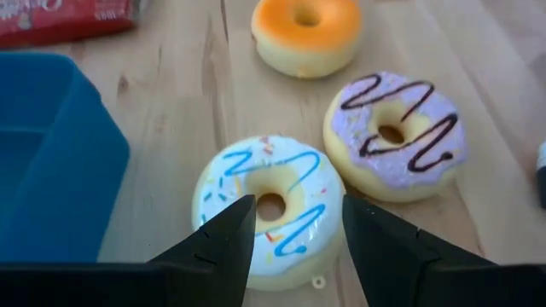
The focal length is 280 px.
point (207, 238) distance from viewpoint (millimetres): 68
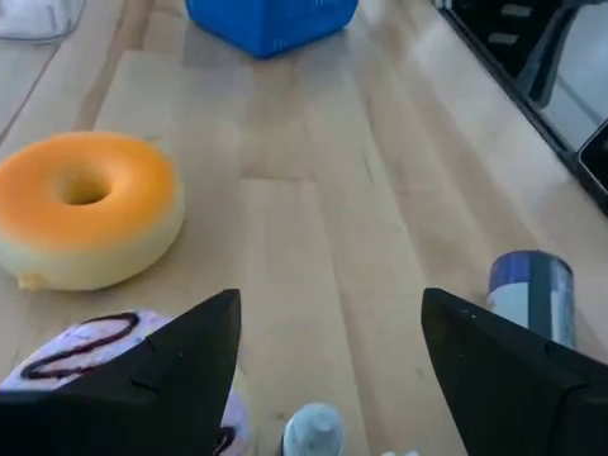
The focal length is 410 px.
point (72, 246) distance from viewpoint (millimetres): 151
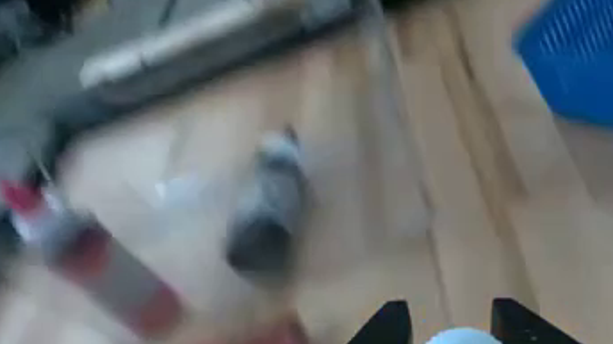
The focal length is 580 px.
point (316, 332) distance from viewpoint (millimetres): 310
